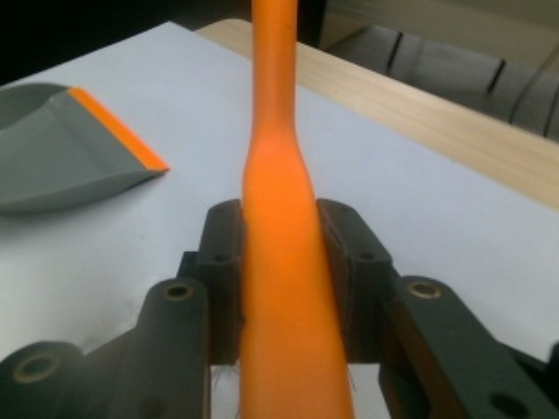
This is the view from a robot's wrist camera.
**Need the farther of the spot at [455, 283] and the dustpan at [25, 161] from the camera.**
The dustpan at [25, 161] lies farther out.

**Compute the depth of the spot at [147, 96] in camera coordinates.**
362 mm or so.

**Estimate the distance from the camera to the spot at [55, 145].**
About 307 mm from the camera.

**How far is the spot at [177, 316] from where the picture was taken?**
Its depth is about 62 mm.

**The spot at [140, 187] is how far from the camera?**
Its depth is about 275 mm.

**Can you see whether the spot at [423, 28] or the spot at [130, 20] is farther from the camera?**
The spot at [423, 28] is further away.

